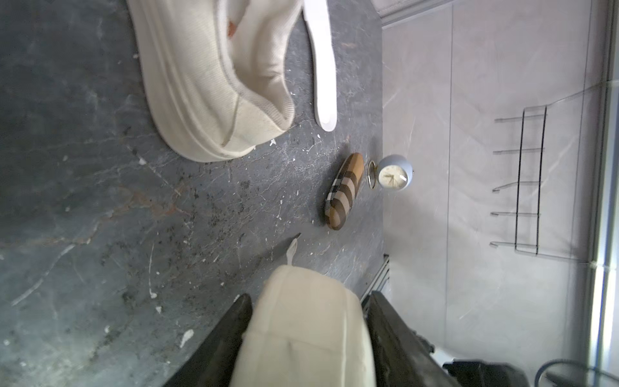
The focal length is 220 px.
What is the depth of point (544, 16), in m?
0.507
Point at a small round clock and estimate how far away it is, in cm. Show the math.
Location: (392, 172)
Edge pixels: (390, 155), (390, 190)
Size in pixels = 190 - 155 = 35 px
Real size ≈ 8.5 cm
Distance = focal length * real size / size in pixels = 220 * 8.5 / 35 = 53.4 cm
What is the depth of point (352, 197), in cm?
38.6
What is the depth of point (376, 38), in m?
0.600
